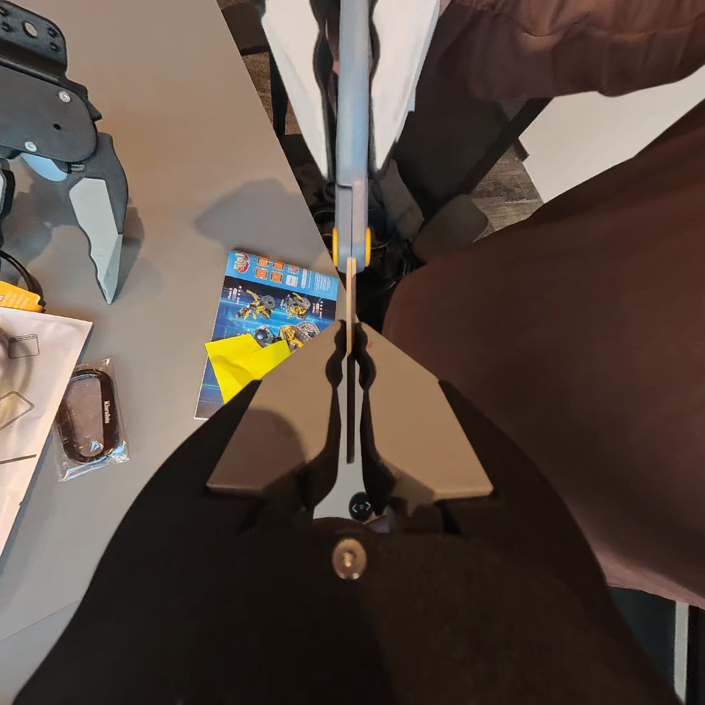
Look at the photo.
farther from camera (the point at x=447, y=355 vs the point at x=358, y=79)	The point at x=447, y=355.
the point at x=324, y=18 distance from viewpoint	12 centimeters.
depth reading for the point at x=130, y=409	25 centimeters.
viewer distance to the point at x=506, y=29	20 centimeters.
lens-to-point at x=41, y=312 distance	25 centimeters.
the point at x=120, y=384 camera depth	26 centimeters.
